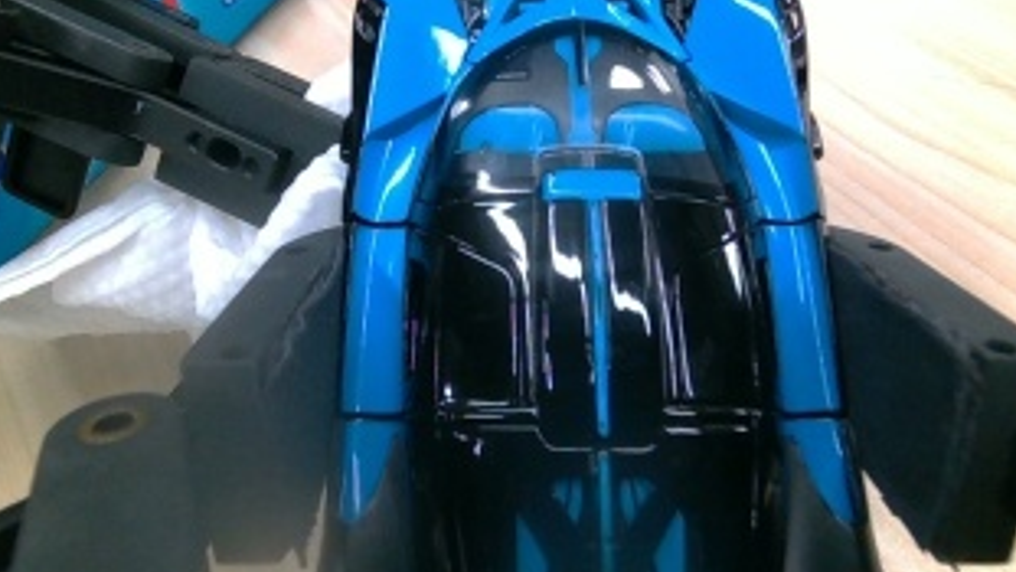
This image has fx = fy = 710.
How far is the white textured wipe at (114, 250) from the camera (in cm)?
14.0
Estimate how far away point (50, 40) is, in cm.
11.1
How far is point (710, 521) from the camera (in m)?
0.065
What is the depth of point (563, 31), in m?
0.090
